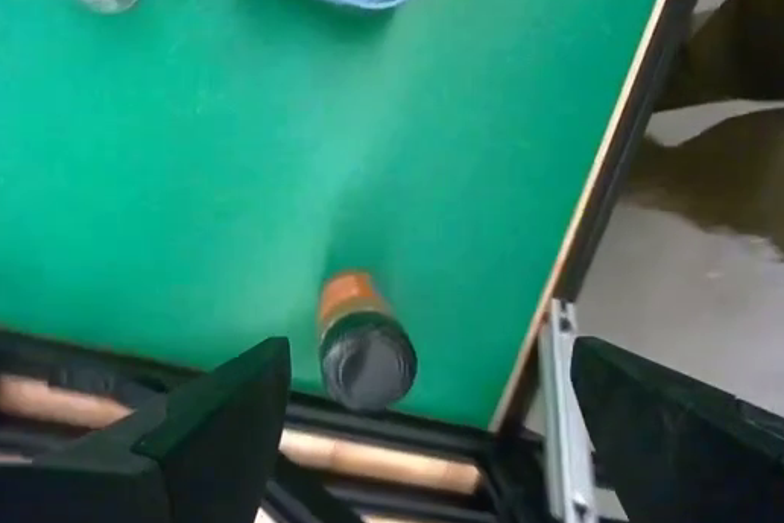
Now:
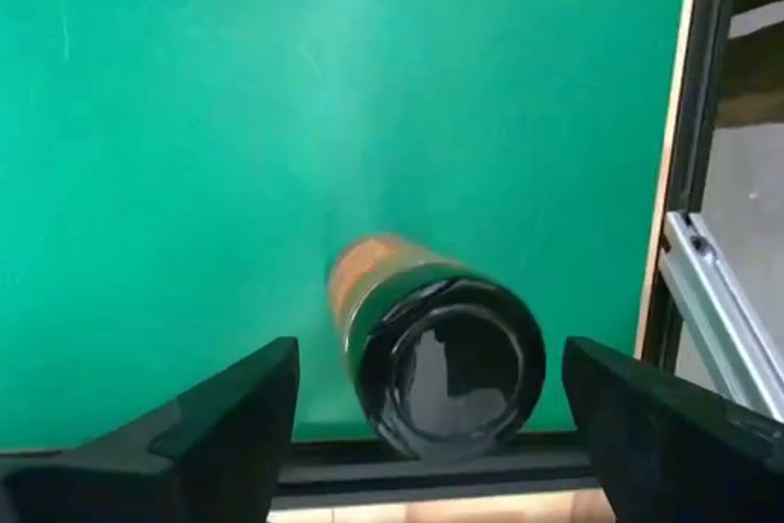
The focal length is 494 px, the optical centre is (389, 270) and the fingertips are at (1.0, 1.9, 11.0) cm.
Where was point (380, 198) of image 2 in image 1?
[367, 247]
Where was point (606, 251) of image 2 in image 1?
[506, 314]
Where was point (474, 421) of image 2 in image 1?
[373, 394]
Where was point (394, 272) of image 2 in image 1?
[354, 310]
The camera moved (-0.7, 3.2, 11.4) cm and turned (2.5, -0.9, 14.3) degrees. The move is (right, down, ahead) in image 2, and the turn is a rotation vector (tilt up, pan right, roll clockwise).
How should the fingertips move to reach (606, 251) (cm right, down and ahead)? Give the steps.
Match in image 1: (506, 314)
Lens distortion: small
With the camera's turn undone = (506, 314) rotated by (-2.5, 0.9, -14.3) degrees = (525, 304)
Shift in x = 525 - 606 = -81 px
Pixels from centre = 525 - 389 = 136 px
Depth = (focal length * move right - pixels from centre * move ahead) / shift = (494 * (-0.7) - 136 * 11.4) / (-81) = (-345.8 - 1550.4) / (-81) = -1896.2 / (-81) = 23.4 cm
Right of the camera = (x - centre x) * depth / focal length = (606 - 389) * 23.4 / 494 = 10.3 cm
Down from the camera = (y - centre y) * depth / focal length = (251 - 270) * 23.4 / 494 = -0.9 cm
From the fingertips = (right, down, depth) - fingertips = (10.3, -0.9, 23.4) - (1.0, 1.9, 11.0) = (9.3, -2.8, 12.4) cm
Would closing now pinch that exact spot? no
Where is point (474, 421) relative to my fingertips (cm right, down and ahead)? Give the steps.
Match in image 1: (373, 394)
Lens distortion: small
With the camera's turn undone = (373, 394) rotated by (-2.5, 0.9, -14.3) degrees = (415, 416)
Shift in x = 415 - 474 = -59 px
Pixels from centre = 415 - 389 = 26 px
Depth = (focal length * move right - pixels from centre * move ahead) / shift = (494 * (-0.7) - 26 * 11.4) / (-59) = (-345.8 - 296.4) / (-59) = -642.2 / (-59) = 10.9 cm
Right of the camera = (x - centre x) * depth / focal length = (474 - 389) * 10.9 / 494 = 1.9 cm
Down from the camera = (y - centre y) * depth / focal length = (421 - 270) * 10.9 / 494 = 3.3 cm
From the fingertips = (right, down, depth) - fingertips = (1.9, 3.3, 10.9) - (1.0, 1.9, 11.0) = (0.9, 1.4, -0.1) cm
Would closing now pinch that exact spot? maybe
